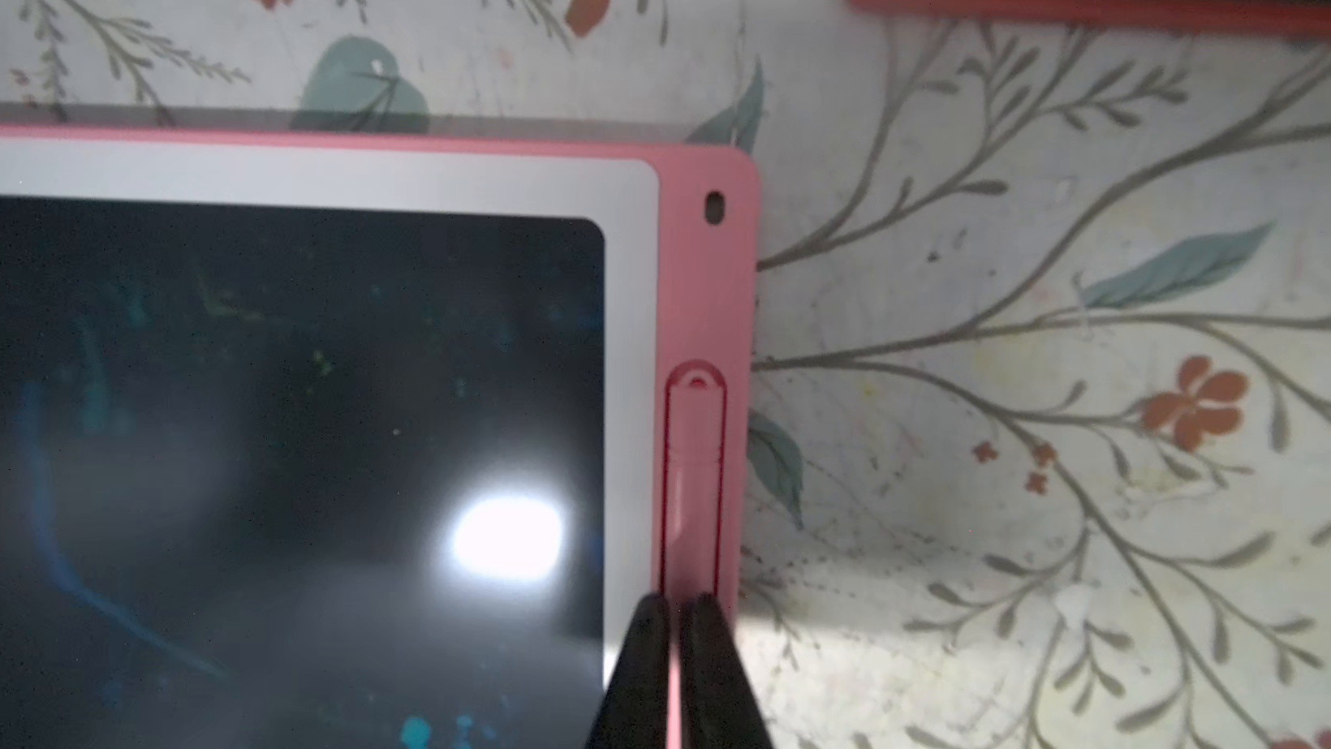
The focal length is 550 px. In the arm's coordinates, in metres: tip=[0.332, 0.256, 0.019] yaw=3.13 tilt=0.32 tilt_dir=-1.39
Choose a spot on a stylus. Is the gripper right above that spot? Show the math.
Stylus: pixel (695, 478)
Spot straight below the gripper: (689, 595)
Offset right in the picture ≈ 0.001 m
Offset up in the picture ≈ 0.026 m
Picture right, in the arm's axes = (cos(yaw), sin(yaw)) = (cos(3.13), sin(3.13)) = (-1.000, 0.012)
Picture up, in the arm's axes = (-sin(yaw), cos(yaw)) = (-0.012, -1.000)
Move = offset right × picture right + offset up × picture up = 0.001 × (-1.000, 0.012) + 0.026 × (-0.012, -1.000) = (-0.001, -0.026) m
Goal = tip + move = (0.332, 0.256) + (-0.001, -0.026) = (0.331, 0.230) m
Length of the move = √((-0.001)² + (-0.026)²) = 0.026 m
Lined up (within 0.02 m)? 0.026 ≥ 0.02, so no
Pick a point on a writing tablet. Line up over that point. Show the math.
Writing tablet: pixel (708, 275)
Spot straight below the gripper: (689, 595)
Offset right in the picture ≈ 0.002 m
Offset up in the picture ≈ 0.057 m
Picture right, in the arm's axes = (cos(yaw), sin(yaw)) = (cos(3.13), sin(3.13)) = (-1.000, 0.012)
Picture up, in the arm's axes = (-sin(yaw), cos(yaw)) = (-0.012, -1.000)
Move = offset right × picture right + offset up × picture up = 0.002 × (-1.000, 0.012) + 0.057 × (-0.012, -1.000) = (-0.003, -0.057) m
Goal = tip + move = (0.332, 0.256) + (-0.003, -0.057) = (0.329, 0.199) m
Length of the move = √((-0.003)² + (-0.057)²) = 0.057 m
Lined up before the move (within 0.02 m)? 0.057 ≥ 0.02, so no
